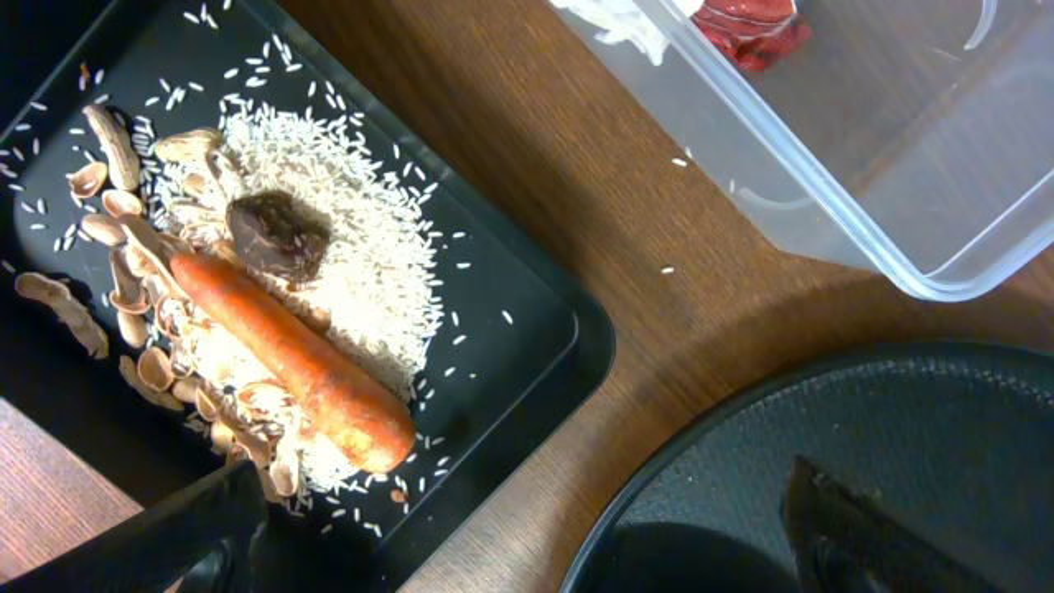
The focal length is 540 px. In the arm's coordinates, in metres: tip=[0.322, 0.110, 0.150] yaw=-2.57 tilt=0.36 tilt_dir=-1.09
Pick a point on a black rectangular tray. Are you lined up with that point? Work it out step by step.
Black rectangular tray: pixel (532, 363)
Where the gripper would land: (517, 338)
Error right in the image: about 0.008 m
Error up in the image: about -0.012 m
Image right, in the arm's axes = (cos(yaw), sin(yaw)) = (cos(-2.57), sin(-2.57)) = (-0.841, -0.541)
Image up, in the arm's axes = (-sin(yaw), cos(yaw)) = (0.541, -0.841)
Move = error right * image right + error up * image up = 0.008 * (-0.841, -0.541) + (-0.012) * (0.541, -0.841) = (-0.013, 0.006) m
Target = tip + move = (0.322, 0.110) + (-0.013, 0.006) = (0.309, 0.116) m
Length of the move = sqrt((-0.013)^2 + 0.006^2) = 0.014 m
Lined up (within 0.02 m)? 0.014 < 0.02, so yes
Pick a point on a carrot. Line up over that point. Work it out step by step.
Carrot: pixel (356, 412)
Where the gripper would land: (517, 338)
Error right in the image: about -0.067 m
Error up in the image: about -0.026 m
Image right, in the arm's axes = (cos(yaw), sin(yaw)) = (cos(-2.57), sin(-2.57)) = (-0.841, -0.541)
Image up, in the arm's axes = (-sin(yaw), cos(yaw)) = (0.541, -0.841)
Move = error right * image right + error up * image up = -0.067 * (-0.841, -0.541) + (-0.026) * (0.541, -0.841) = (0.042, 0.058) m
Target = tip + move = (0.322, 0.110) + (0.042, 0.058) = (0.364, 0.168) m
Length of the move = sqrt(0.042^2 + 0.058^2) = 0.072 m
Lined up already (within 0.02 m)? 0.072 >= 0.02, so no
